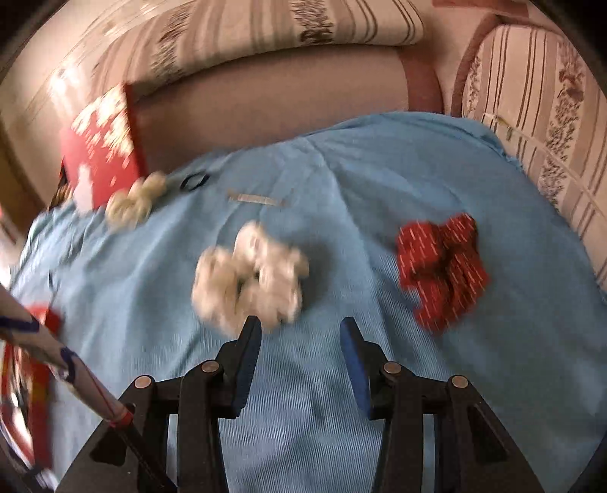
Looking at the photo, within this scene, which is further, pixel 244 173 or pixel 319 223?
pixel 244 173

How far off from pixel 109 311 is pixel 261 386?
19.8 cm

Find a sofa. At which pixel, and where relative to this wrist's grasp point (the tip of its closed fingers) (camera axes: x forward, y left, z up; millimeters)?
(273, 110), offset (238, 50, 316)

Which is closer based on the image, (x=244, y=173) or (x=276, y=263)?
(x=276, y=263)

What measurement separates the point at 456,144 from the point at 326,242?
0.31 m

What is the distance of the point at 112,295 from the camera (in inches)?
8.14

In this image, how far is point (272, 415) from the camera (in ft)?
0.43

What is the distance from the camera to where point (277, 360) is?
6.15 inches

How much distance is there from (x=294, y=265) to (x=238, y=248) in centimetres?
4.8

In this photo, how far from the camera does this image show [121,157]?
12.12 inches

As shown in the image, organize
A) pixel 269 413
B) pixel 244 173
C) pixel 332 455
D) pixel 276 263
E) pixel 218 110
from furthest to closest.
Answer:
pixel 218 110 → pixel 244 173 → pixel 276 263 → pixel 269 413 → pixel 332 455

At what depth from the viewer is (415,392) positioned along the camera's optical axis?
0.06 metres

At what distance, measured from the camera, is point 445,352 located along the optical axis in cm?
12.8

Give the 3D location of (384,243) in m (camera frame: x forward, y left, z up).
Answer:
(0.184, -0.070, 0.015)

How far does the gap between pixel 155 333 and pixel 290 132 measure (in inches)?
15.71

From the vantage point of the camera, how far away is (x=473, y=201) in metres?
0.21

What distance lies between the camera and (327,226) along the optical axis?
0.713ft

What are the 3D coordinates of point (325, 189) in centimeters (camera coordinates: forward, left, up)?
(25.0, -2.8, 7.9)
